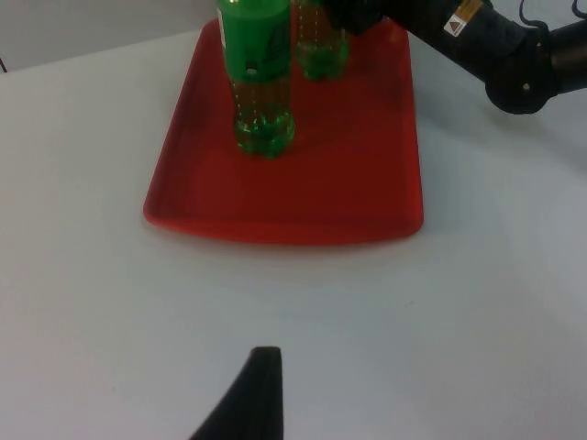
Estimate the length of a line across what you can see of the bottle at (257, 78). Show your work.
Physical size ≈ 5.3 cm
Opposite edges: (229, 79), (288, 77)
Size in the image = √((288 - 229)² + (79 - 77)²) = 59 px
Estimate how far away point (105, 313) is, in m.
0.458
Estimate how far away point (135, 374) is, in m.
0.424
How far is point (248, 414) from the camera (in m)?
0.084
